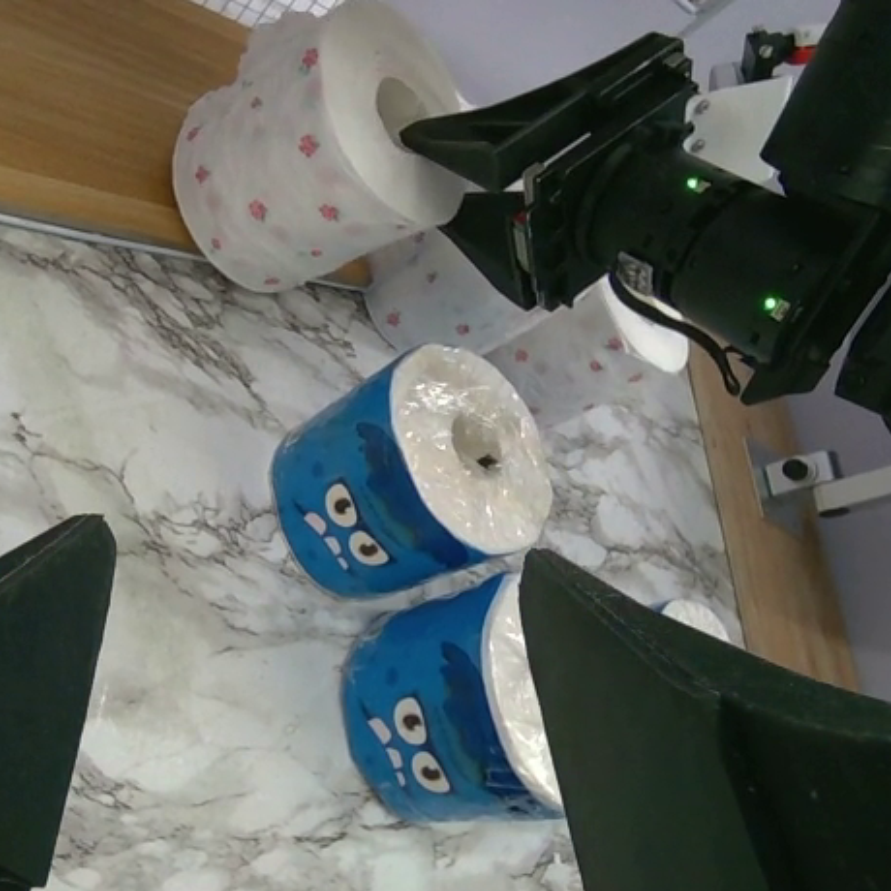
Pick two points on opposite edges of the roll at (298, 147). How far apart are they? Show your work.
Actual size ≈ 15.7 cm
Edge pixels: (177, 200), (450, 81)
Apparent size = √((450 − 177)² + (200 − 81)²) = 298 px
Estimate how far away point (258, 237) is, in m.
0.394
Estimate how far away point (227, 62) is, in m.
0.487
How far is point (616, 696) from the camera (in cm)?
9.7
